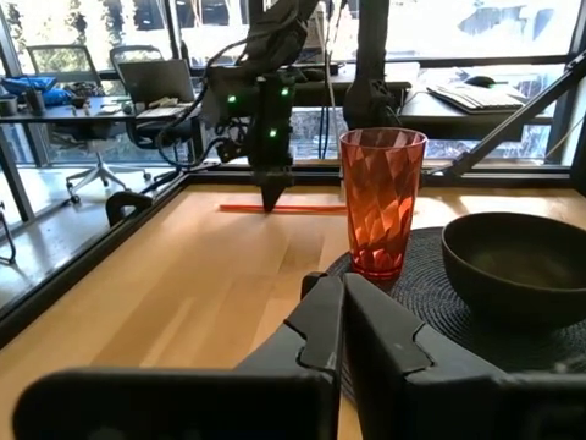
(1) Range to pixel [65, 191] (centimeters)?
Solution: 306.1 cm
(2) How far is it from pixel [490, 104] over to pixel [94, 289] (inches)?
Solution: 36.0 in
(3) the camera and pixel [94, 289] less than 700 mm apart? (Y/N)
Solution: Y
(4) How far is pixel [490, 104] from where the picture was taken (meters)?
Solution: 0.929 m
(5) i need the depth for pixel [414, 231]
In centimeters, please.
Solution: 56.6 cm
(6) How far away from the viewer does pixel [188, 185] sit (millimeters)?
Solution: 802 mm
